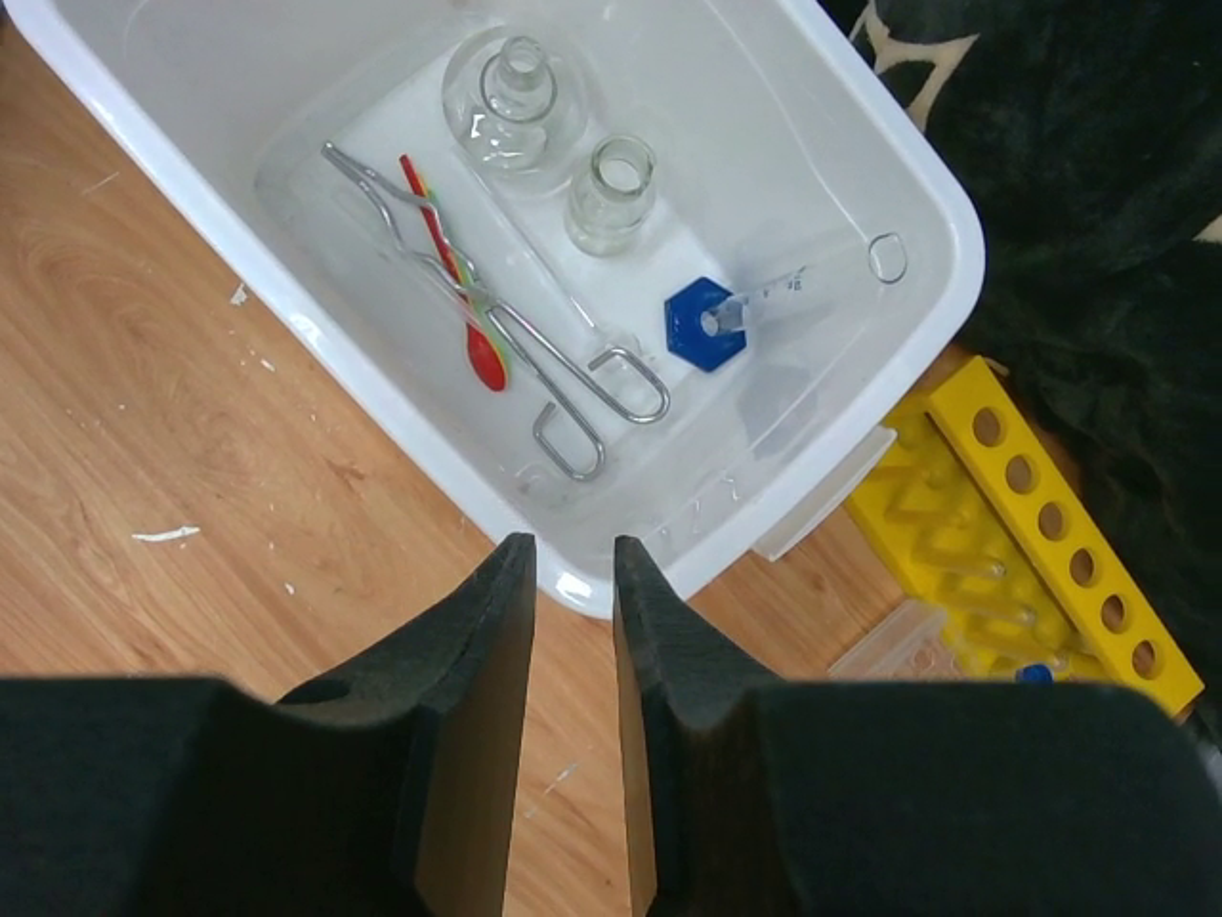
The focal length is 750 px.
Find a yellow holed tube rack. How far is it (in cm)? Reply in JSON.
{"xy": [969, 511], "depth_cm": 45.2}
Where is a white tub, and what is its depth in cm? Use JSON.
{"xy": [791, 157], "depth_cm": 34.2}
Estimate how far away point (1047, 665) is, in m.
0.423
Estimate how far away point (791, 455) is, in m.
0.285
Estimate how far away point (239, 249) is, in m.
0.246
